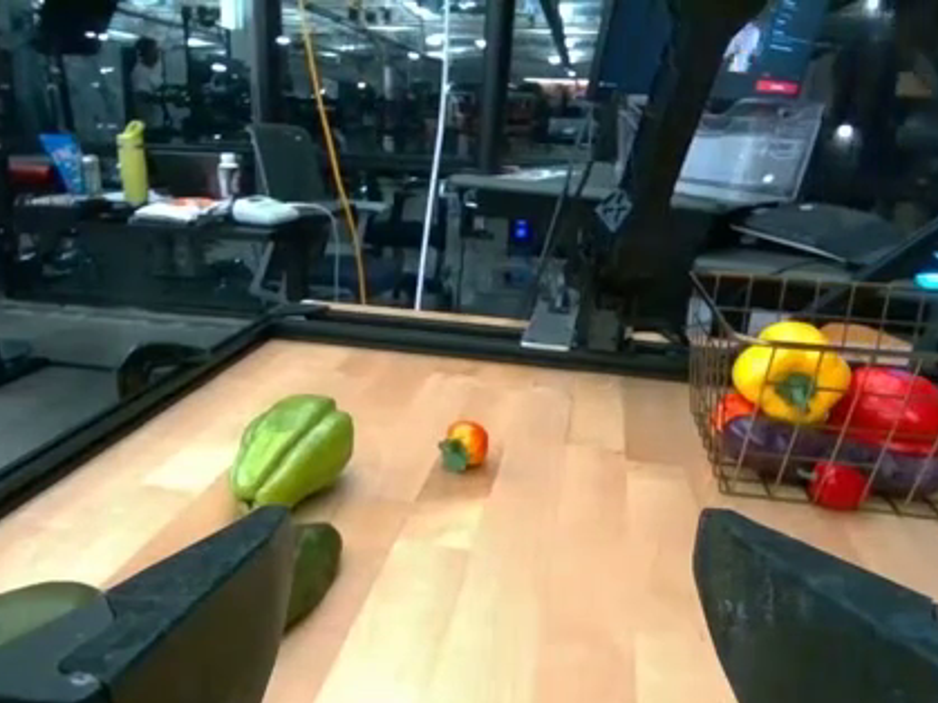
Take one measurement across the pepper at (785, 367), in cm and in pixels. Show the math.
Actual size ≈ 6.4 cm
Opposite edges: (759, 345), (831, 405)
Apparent size = √((831 - 759)² + (405 - 345)²) = 94 px
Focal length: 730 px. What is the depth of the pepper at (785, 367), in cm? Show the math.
Depth = focal length · actual size / apparent size = 730 · 6.4 / 94 = 49.7 cm
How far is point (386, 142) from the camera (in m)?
3.431
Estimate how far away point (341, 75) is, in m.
3.368
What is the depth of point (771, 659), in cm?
8.7
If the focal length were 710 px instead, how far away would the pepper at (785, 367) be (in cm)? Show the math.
Depth = focal length · actual size / apparent size = 710 · 6.4 / 94 = 48.3 cm
